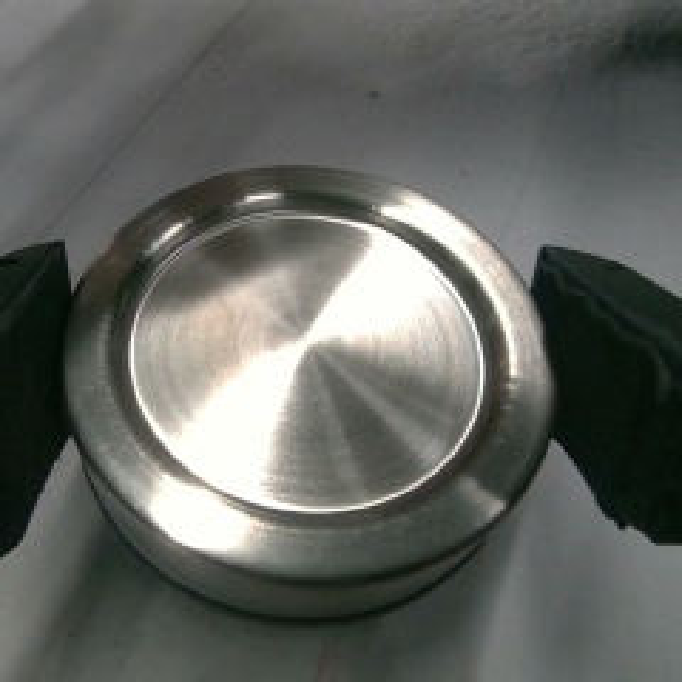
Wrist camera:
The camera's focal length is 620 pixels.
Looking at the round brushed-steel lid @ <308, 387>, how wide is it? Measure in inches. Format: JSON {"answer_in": 2.6}
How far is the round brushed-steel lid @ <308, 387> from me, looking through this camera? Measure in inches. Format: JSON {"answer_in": 3.3}
